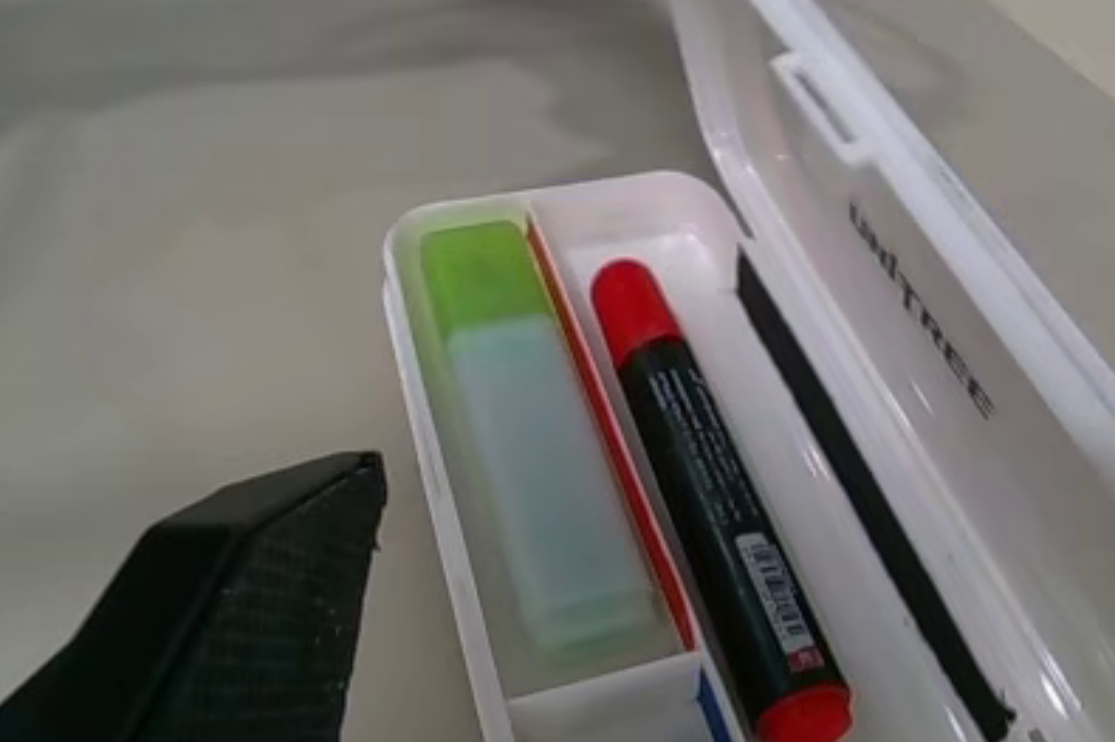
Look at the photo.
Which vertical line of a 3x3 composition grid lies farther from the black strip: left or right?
left
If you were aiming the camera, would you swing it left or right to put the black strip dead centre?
right
